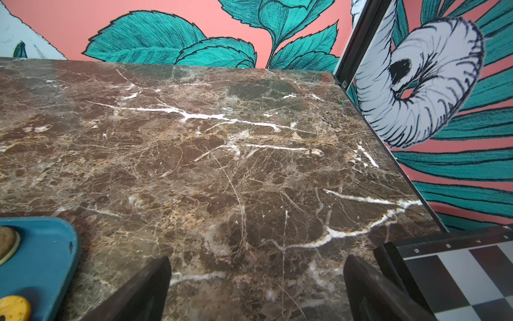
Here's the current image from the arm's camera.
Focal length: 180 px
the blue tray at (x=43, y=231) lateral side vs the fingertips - Left.
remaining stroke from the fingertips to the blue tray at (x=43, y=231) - 4cm.
